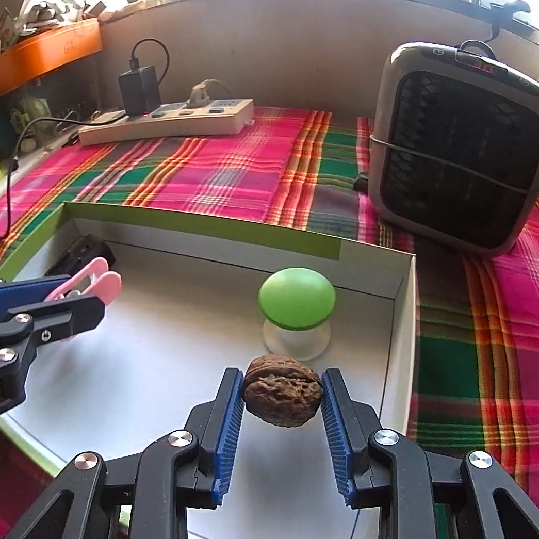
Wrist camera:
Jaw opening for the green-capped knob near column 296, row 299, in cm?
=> 3.2
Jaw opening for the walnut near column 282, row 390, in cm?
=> 2.8
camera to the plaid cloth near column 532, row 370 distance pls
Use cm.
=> 13.9
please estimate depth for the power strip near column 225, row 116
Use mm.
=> 315
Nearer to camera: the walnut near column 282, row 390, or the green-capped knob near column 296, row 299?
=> walnut
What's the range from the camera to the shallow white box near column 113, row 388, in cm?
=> 13.9
